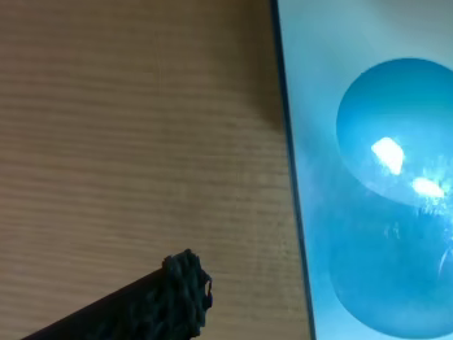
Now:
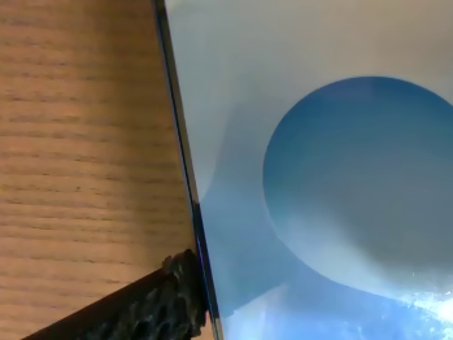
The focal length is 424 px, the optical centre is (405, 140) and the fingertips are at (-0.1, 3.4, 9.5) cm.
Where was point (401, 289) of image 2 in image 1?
[424, 201]
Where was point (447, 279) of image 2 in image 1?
out of view
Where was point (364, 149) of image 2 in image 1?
[403, 105]
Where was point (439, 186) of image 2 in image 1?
[450, 130]
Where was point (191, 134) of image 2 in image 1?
[291, 97]
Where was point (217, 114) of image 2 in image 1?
[309, 81]
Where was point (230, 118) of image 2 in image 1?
[317, 82]
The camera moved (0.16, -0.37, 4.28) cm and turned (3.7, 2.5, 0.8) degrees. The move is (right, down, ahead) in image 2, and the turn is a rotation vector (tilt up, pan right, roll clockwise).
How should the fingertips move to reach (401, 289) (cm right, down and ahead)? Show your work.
Same point in image 1: (424, 201)
Lens distortion: small
With the camera's turn undone = (424, 201) rotated by (-3.7, -2.5, -0.8) degrees = (407, 229)
Disparity in y = 229 - 289 = -60 px
Pixels from centre = 229 - 140 = 89 px
Depth = (focal length * move down - pixels from centre * move ahead) / disparity = (424 * (-0.37) - 89 * 4.28) / (-60) = (-156.88 - 380.92) / (-60) = -537.8 / (-60) = 9.0 cm
Right of the camera = (x - centre x) * depth / focal length = (401 - 405) * 9.0 / 424 = -0.1 cm
Down from the camera = (y - centre y) * depth / focal length = (289 - 140) * 9.0 / 424 = 3.2 cm
Offset = (right, down, depth) - fingertips = (-0.1, 3.2, 9.0) - (-0.1, 3.4, 9.5) = (0.0, -0.2, -0.5) cm
Would the fingertips close on that exact spot? yes
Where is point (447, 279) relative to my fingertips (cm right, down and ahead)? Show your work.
Same point in image 1: out of view, so can't triangulate
Depth ~ 8.7 cm
Right of the camera = (x - centre x) * depth / focal length = (447 - 405) * 8.7 / 424 = 0.9 cm
Down from the camera = (y - centre y) * depth / focal length = (279 - 140) * 8.7 / 424 = 2.9 cm
Offset = (right, down, depth) - fingertips = (0.9, 2.9, 8.7) - (-0.1, 3.4, 9.5) = (1.0, -0.5, -0.8) cm
Would the fingertips close on that exact spot? yes
